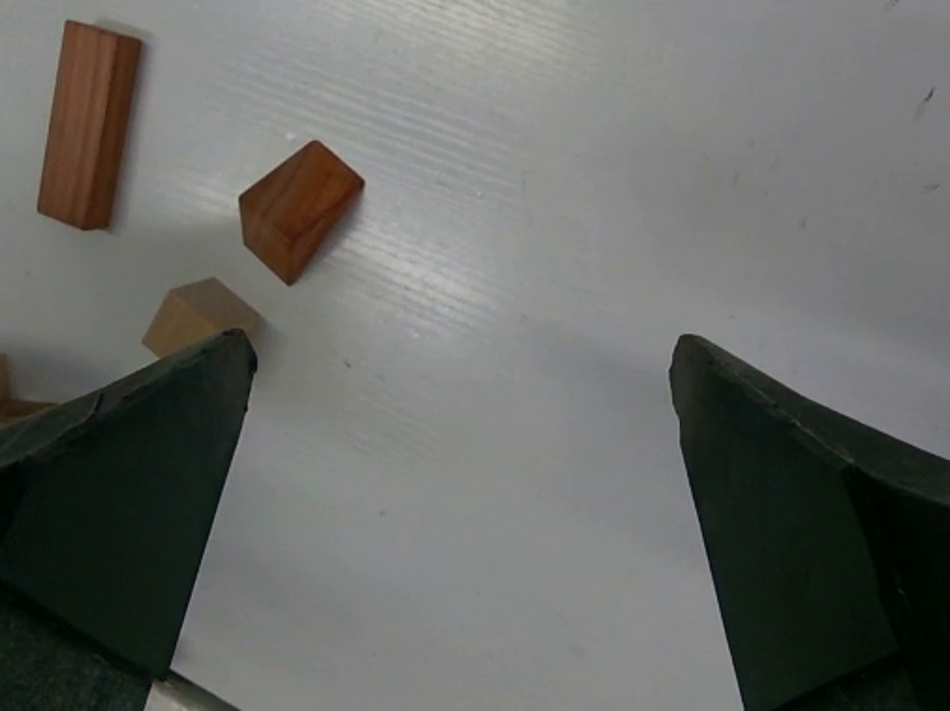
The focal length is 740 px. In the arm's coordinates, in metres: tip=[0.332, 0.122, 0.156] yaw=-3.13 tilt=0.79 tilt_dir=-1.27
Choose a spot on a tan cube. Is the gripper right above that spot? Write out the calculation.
Tan cube: pixel (199, 308)
Where the gripper would land: (579, 260)
Offset right in the picture: about -0.154 m
Offset up in the picture: about -0.022 m
Picture right, in the arm's axes = (cos(yaw), sin(yaw)) = (cos(-3.13), sin(-3.13)) = (-1.000, -0.012)
Picture up, in the arm's axes = (-sin(yaw), cos(yaw)) = (0.012, -1.000)
Move = offset right * picture right + offset up * picture up = -0.154 * (-1.000, -0.012) + (-0.022) * (0.012, -1.000) = (0.154, 0.024) m
New position = tip + move = (0.332, 0.122) + (0.154, 0.024) = (0.486, 0.146) m
Distance to move = sqrt(0.154^2 + 0.024^2) = 0.156 m
Lined up (within 0.02 m)? 0.156 >= 0.02, so no
